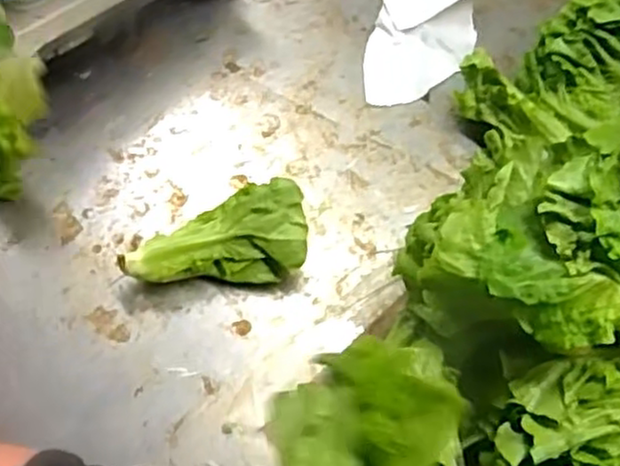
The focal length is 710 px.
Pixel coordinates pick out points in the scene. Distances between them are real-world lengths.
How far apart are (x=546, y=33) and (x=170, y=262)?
1.138 feet

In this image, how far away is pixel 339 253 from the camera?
546 millimetres

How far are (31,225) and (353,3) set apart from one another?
365mm

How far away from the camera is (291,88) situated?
24.73 inches

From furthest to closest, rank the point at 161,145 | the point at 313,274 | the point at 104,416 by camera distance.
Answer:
the point at 161,145 > the point at 313,274 > the point at 104,416

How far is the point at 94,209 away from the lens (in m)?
0.554

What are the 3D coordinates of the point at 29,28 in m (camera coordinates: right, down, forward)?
(-0.219, -0.159, 0.544)

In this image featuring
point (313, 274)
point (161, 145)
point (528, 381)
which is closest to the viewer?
point (528, 381)

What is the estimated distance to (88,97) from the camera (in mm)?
614

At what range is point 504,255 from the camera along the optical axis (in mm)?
416

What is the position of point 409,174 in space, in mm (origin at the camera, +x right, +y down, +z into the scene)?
(81, -48, 586)

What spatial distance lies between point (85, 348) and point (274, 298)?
0.138 meters

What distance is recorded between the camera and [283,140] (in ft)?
1.963

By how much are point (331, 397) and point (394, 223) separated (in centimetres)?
23.8

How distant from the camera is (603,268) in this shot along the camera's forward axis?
15.75 inches

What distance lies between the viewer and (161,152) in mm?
586

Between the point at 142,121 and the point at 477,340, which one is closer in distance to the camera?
the point at 477,340

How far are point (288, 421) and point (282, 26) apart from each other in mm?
437

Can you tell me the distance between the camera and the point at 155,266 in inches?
19.77

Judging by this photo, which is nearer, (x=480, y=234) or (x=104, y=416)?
(x=480, y=234)

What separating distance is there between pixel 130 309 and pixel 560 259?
29.5 cm

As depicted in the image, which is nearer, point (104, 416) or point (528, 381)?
point (528, 381)

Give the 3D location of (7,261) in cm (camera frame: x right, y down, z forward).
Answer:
(-22.9, 2.2, 52.8)
